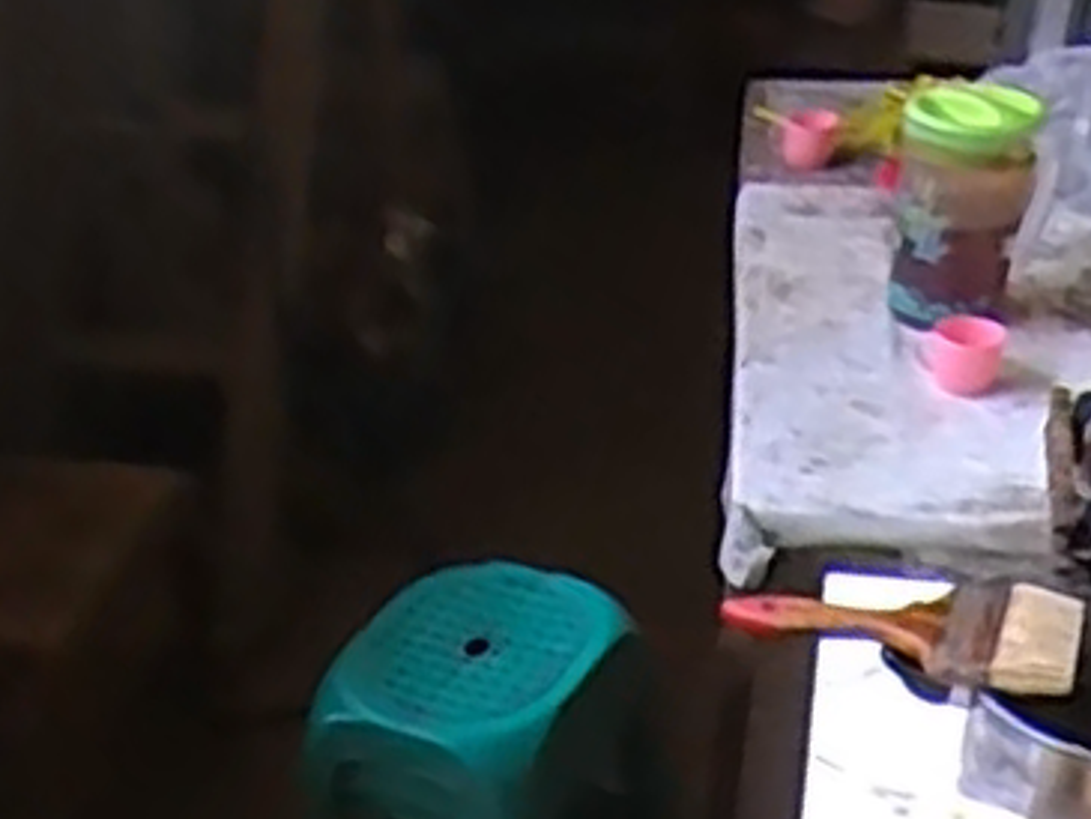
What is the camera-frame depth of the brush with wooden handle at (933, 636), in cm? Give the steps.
Edges: (721, 602), (1082, 650)
True size across the line of sight: about 22.0 cm
Size in pixels = sqrt((1082 - 721)^2 + (650 - 602)^2) = 364 px
Focal length: about 1730 px
Distance from the camera = focal length * true size / size in pixels = 1730 * 22.0 / 364 = 104.6 cm
